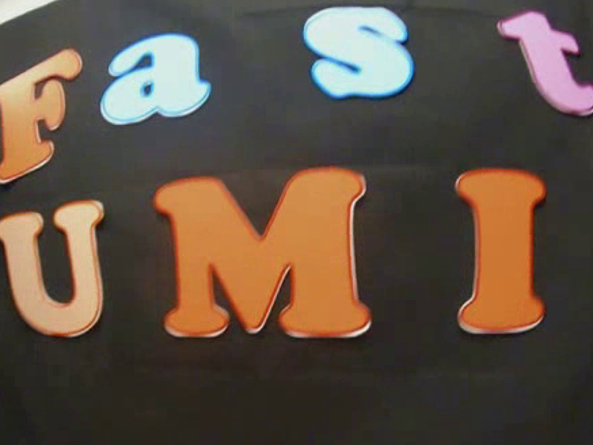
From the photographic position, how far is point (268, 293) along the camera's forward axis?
0.732 meters

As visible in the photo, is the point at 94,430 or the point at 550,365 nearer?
the point at 550,365

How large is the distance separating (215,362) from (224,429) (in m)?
0.152

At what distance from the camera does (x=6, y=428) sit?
820 mm

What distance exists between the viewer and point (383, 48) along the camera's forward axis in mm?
732

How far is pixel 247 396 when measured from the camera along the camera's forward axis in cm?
72.4

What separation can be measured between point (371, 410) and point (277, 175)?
1.569 ft

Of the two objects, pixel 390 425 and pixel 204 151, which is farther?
pixel 204 151

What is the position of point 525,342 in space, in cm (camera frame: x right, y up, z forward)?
(39.4, -19.9, 65.6)

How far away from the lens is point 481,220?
0.686m

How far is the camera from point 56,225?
32.20 inches

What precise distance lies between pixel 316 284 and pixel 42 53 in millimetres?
853

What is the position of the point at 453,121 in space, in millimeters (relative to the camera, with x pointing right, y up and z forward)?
(266, 206, 706)

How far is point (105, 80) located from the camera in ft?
2.691

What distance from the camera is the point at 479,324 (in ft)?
2.207

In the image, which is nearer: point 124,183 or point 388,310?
point 388,310

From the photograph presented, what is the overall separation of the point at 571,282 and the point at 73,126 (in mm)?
984

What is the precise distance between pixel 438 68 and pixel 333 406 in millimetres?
697

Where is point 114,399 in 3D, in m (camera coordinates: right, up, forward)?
(-0.363, -0.400, 0.770)

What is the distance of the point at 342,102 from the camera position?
28.94 inches

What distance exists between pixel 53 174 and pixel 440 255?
757 millimetres
